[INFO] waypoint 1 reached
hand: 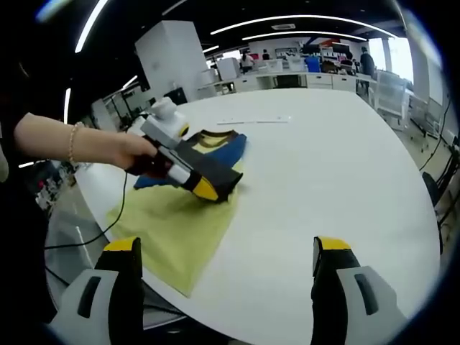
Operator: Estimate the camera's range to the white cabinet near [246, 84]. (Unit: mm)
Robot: Approx. 2159 millimeters.
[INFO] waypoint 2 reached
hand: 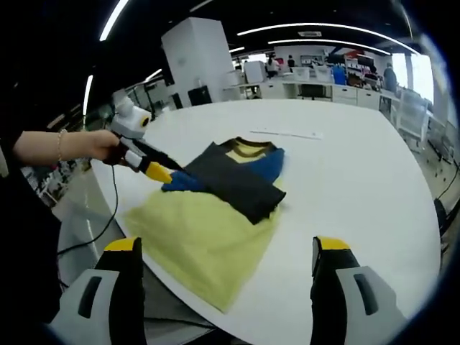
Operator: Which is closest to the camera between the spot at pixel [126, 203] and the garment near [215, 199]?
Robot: The garment near [215, 199].
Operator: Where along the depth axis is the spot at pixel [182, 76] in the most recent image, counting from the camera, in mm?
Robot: Approx. 2808 millimeters.
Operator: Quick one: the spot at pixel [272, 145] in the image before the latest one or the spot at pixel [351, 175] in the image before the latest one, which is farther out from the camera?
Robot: The spot at pixel [272, 145] in the image before the latest one.
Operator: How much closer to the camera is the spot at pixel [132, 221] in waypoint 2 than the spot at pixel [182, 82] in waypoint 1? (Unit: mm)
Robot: 2223 millimeters.
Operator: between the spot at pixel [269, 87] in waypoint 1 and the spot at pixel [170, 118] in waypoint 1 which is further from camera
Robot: The spot at pixel [269, 87] in waypoint 1.
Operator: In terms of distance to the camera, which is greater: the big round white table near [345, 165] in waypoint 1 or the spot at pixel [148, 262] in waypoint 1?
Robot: The big round white table near [345, 165] in waypoint 1.
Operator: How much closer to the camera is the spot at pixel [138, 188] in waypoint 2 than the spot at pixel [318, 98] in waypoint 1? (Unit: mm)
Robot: 146 millimeters.
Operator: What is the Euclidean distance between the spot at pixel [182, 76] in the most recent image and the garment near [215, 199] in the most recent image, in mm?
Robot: Approx. 3443 millimeters.
